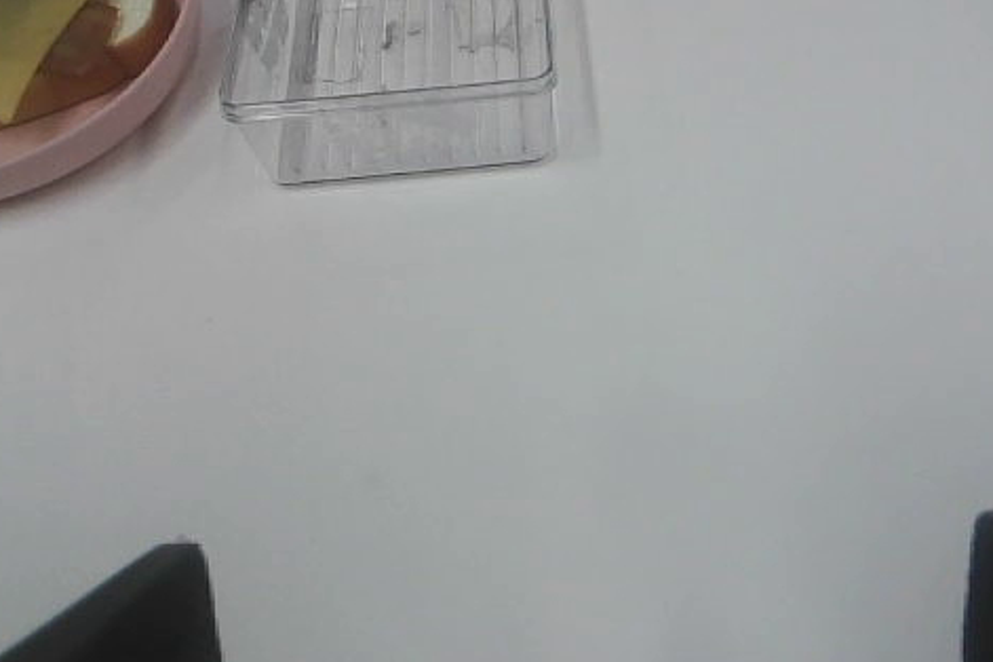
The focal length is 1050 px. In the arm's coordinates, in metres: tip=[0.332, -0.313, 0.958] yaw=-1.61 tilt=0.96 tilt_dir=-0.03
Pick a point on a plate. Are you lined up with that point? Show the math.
Plate: at (15, 159)
Going straight down, the gripper lands: below the image
Error right in the image: about -0.222 m
Error up in the image: about 0.258 m
Image right, in the arm's axes = (cos(yaw), sin(yaw)) = (cos(-1.61), sin(-1.61)) = (-0.039, -0.999)
Image up, in the arm's axes = (-sin(yaw), cos(yaw)) = (0.999, -0.039)
Move = error right * image right + error up * image up = -0.222 * (-0.039, -0.999) + 0.258 * (0.999, -0.039) = (0.266, 0.212) m
Goal = tip + move = (0.332, -0.313) + (0.266, 0.212) = (0.598, -0.101) m
Distance to move = sqrt(0.266^2 + 0.212^2) = 0.340 m
Lined up (within 0.02 m)? 0.340 >= 0.02, so no
